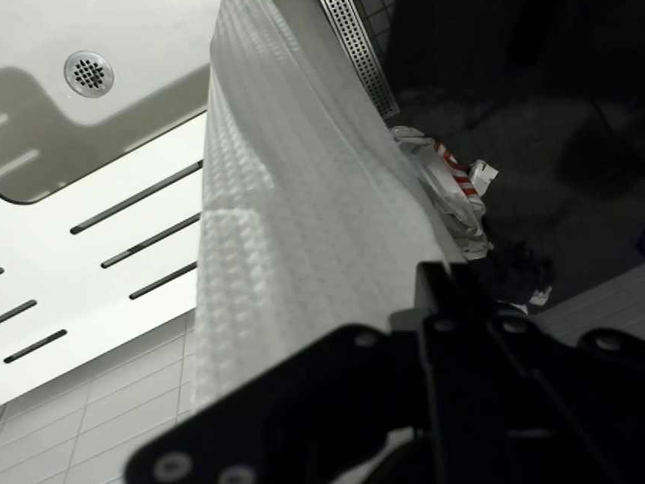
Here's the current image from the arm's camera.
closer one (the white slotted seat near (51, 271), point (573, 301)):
The white slotted seat near (51, 271)
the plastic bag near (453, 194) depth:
5 feet
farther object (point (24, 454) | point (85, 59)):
Point (85, 59)
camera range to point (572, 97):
5 feet
